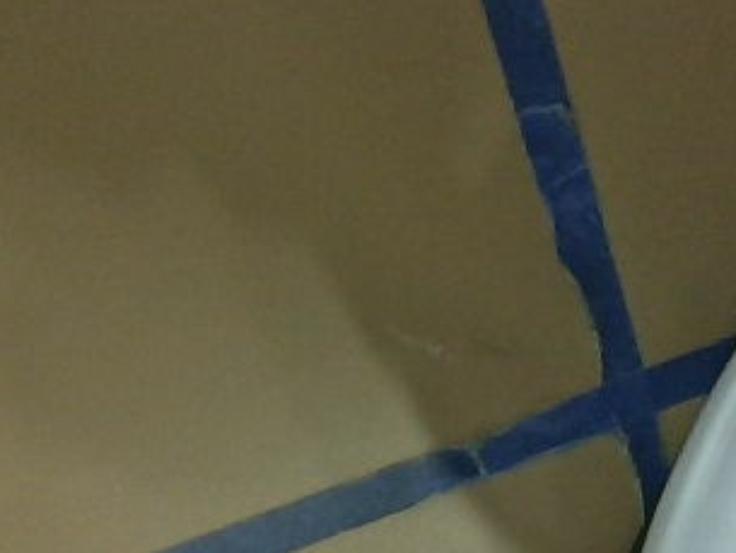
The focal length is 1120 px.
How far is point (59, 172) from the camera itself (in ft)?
0.621

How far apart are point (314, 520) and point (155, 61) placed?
8.6 centimetres

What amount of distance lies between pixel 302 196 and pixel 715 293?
0.079 m

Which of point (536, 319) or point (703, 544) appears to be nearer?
point (703, 544)

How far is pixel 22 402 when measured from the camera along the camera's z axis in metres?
0.199

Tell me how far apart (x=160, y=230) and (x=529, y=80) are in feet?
0.218

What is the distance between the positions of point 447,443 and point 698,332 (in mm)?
53

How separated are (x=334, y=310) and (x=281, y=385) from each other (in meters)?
0.017

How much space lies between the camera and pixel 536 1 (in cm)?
18.8

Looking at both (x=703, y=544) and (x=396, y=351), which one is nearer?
(x=703, y=544)

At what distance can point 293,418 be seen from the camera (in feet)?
0.672

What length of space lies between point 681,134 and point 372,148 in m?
0.055

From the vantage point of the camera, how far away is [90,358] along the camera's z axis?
0.198 meters

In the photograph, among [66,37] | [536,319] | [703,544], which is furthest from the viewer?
[536,319]

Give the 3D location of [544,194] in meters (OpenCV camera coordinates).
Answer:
(0.031, -0.015, 0.198)

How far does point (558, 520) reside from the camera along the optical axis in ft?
0.710

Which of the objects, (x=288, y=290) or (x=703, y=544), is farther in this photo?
(x=288, y=290)

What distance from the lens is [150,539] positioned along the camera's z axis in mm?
209

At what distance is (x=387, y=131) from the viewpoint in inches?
7.57

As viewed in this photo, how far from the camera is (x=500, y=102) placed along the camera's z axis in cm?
19.3

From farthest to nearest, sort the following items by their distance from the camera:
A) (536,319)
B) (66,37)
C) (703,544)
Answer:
1. (536,319)
2. (66,37)
3. (703,544)

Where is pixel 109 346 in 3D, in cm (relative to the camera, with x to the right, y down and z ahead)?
(-4.3, 1.2, 19.8)

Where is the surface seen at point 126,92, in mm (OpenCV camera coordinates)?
(-37, -28, 187)
